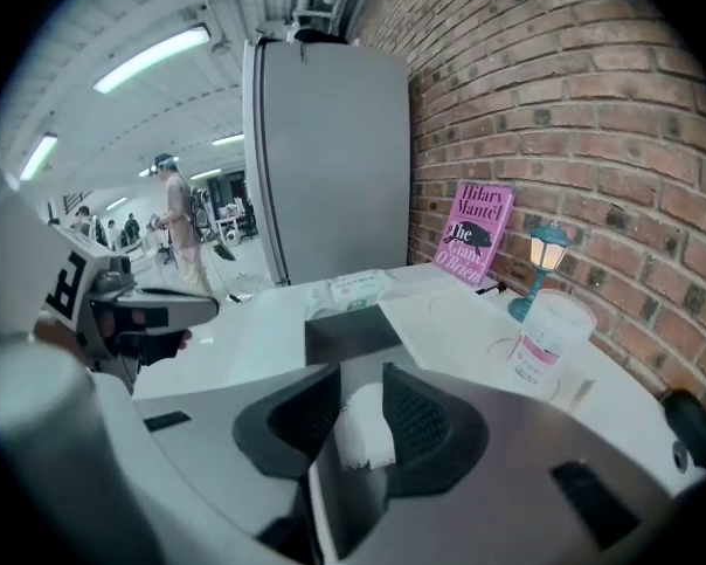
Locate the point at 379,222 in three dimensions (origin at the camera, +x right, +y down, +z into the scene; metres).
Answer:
(0.095, -0.217, 0.617)

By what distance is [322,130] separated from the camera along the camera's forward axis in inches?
17.02

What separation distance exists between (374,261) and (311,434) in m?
0.64

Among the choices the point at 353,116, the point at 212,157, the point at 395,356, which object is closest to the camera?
the point at 395,356

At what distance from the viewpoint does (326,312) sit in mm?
292

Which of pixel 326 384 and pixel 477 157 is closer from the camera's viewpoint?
pixel 326 384

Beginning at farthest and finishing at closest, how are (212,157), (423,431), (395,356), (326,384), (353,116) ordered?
(212,157), (353,116), (395,356), (326,384), (423,431)

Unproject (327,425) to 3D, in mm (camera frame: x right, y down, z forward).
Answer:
(-16, 85, 89)

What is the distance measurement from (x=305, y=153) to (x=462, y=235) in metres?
0.51

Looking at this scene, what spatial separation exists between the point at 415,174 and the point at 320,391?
783mm

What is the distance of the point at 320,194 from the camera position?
52.4 cm

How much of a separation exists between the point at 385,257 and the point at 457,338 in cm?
54.8

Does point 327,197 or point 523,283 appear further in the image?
point 327,197

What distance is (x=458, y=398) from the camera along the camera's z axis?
0.201 ft

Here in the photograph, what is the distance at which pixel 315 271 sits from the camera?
0.64 m

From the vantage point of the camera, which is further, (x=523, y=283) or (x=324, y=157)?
(x=324, y=157)

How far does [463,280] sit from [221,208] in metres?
4.89

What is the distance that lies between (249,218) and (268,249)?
4.36 m

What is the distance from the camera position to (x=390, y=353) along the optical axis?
0.23 metres

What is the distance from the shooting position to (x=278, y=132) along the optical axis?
0.41 meters

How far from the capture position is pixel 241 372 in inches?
8.96

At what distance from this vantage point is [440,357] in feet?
0.50

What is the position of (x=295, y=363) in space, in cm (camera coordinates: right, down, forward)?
(-8.5, 11.8, 24.2)
